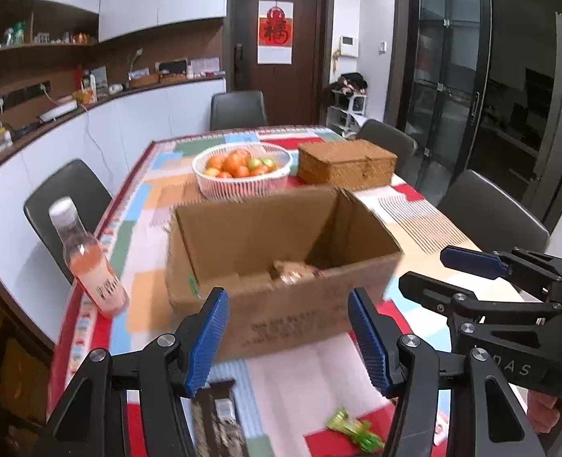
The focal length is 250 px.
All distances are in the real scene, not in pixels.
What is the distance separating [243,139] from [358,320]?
101.8cm

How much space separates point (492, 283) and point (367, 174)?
0.421 metres

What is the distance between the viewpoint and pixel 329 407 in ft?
0.784

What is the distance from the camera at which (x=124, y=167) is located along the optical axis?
1.712 m

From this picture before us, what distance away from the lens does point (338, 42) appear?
185.8 cm

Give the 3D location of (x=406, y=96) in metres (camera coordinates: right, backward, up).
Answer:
(0.991, -1.616, 1.060)

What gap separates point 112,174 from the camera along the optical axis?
1.483 m

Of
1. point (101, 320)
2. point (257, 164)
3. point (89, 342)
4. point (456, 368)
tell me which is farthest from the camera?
point (257, 164)

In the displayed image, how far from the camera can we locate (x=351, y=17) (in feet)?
5.586

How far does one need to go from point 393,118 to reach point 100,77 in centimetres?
259.2

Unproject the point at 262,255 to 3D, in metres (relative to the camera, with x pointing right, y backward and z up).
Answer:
(-0.028, -0.380, -0.041)

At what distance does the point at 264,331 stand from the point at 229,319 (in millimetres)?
49

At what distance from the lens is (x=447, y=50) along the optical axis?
1.069 metres

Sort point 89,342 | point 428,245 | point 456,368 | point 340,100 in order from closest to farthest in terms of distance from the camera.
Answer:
point 456,368 < point 89,342 < point 428,245 < point 340,100

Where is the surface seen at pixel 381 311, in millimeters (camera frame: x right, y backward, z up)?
(156, -351, -129)

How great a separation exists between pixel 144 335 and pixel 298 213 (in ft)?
0.959

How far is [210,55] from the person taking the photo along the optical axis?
5.572ft

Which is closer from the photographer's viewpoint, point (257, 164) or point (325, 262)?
point (325, 262)

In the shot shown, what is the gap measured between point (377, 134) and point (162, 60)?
1.875 m

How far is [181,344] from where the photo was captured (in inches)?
3.07

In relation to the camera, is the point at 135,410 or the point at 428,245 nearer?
the point at 135,410

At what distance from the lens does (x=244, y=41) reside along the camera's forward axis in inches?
72.10

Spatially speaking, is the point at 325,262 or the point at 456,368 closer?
the point at 456,368
